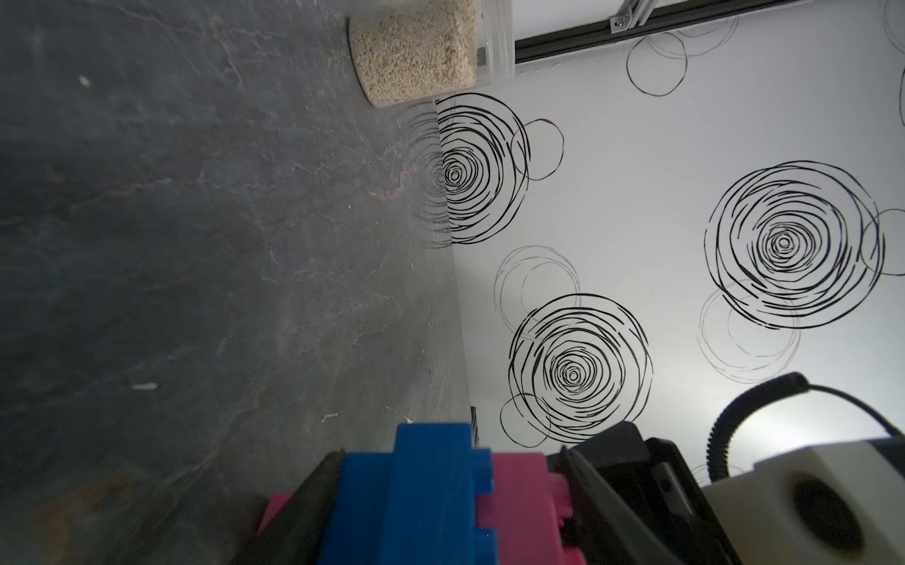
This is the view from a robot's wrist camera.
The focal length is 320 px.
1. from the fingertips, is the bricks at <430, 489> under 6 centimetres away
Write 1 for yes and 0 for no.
1
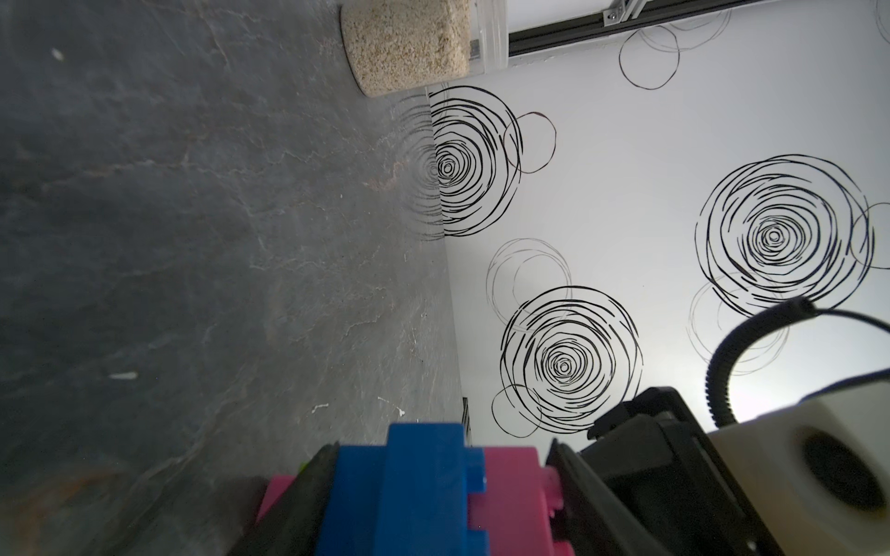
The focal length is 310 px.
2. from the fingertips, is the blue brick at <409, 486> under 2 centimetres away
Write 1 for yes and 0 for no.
0
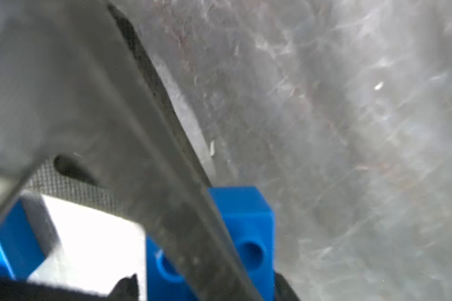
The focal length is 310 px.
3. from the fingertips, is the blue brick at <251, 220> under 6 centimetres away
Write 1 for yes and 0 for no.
1
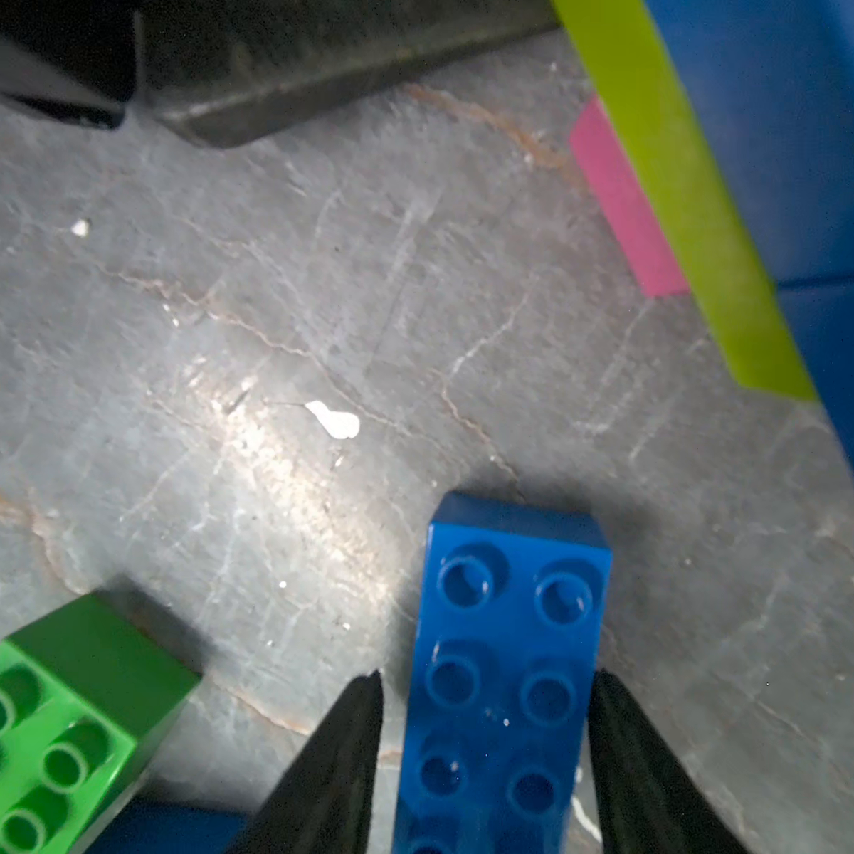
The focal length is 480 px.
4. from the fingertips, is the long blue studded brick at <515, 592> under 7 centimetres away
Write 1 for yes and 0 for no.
1
